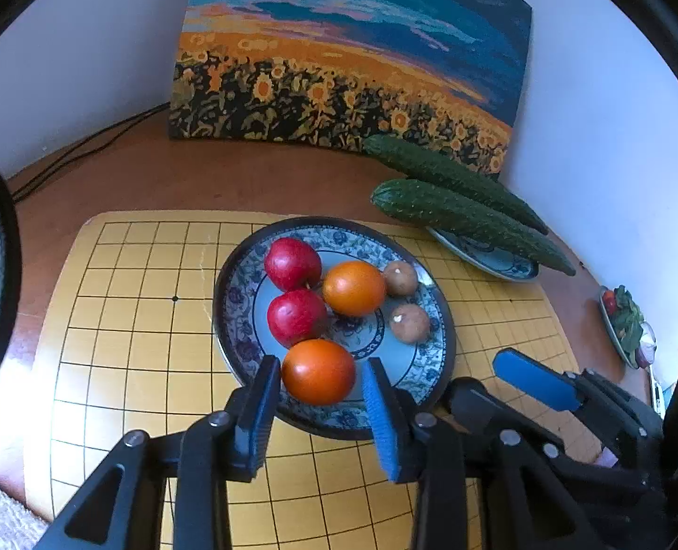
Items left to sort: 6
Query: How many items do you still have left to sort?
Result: 6 items
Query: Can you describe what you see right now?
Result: I see a patterned plate of round red, orange and brown produce on a yellow grid board, with two cucumbers, a sunflower field picture behind them, and dark gripper jaws with blue tips in front.
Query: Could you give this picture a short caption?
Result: A robot gripper reaches toward a plate of colorful produce.
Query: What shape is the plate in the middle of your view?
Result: Round
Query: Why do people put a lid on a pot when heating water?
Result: A lid traps heat and steam, so the water boils faster.
Query: Need to know if point (x=388, y=112) is further from the camera than point (x=399, y=360). Answer yes or no.
Result: Yes
